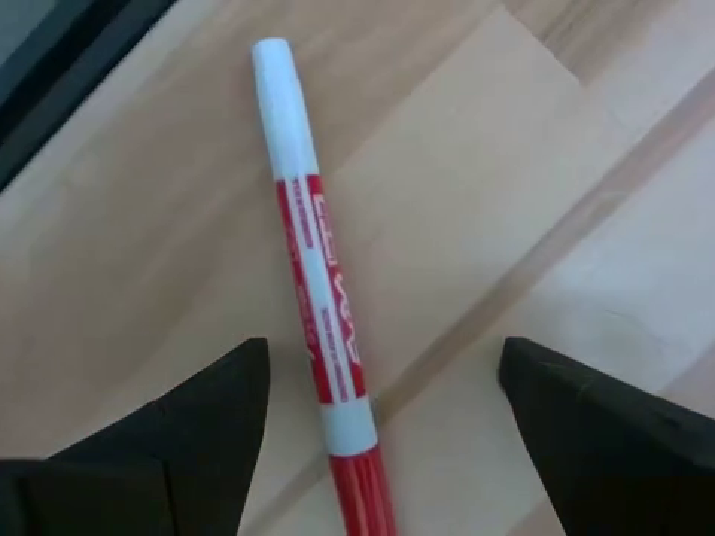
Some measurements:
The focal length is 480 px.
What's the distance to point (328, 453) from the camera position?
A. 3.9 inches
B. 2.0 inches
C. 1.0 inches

A

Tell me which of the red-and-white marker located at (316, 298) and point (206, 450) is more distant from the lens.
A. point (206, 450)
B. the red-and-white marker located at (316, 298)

B

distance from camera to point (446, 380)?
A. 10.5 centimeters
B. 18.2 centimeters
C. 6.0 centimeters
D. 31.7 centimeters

A

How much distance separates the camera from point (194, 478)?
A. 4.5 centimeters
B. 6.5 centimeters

B

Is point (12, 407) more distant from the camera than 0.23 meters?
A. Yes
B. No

B

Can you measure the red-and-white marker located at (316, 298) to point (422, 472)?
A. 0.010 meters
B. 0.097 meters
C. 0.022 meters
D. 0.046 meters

D

